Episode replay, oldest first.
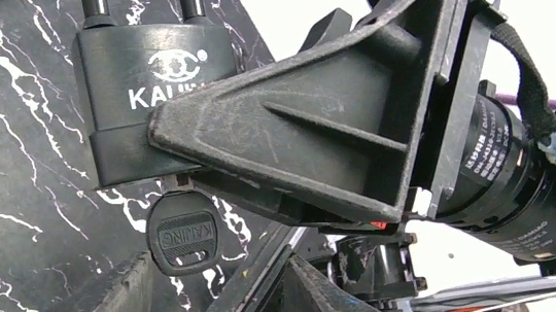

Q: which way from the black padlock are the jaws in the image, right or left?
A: right
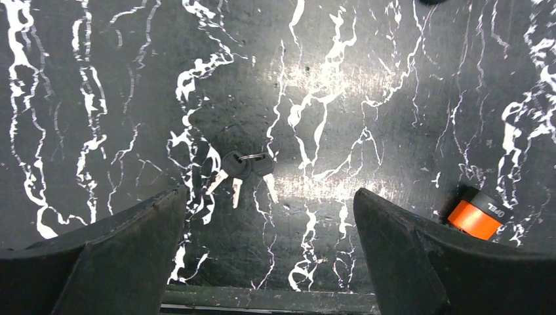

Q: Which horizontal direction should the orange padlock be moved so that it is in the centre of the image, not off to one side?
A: left
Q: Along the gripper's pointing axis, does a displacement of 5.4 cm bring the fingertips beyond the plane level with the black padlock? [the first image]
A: yes
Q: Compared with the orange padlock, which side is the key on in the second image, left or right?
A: left
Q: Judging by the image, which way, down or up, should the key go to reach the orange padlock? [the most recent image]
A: down
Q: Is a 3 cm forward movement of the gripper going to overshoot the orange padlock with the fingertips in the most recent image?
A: no
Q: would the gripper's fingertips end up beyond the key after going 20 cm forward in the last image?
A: yes
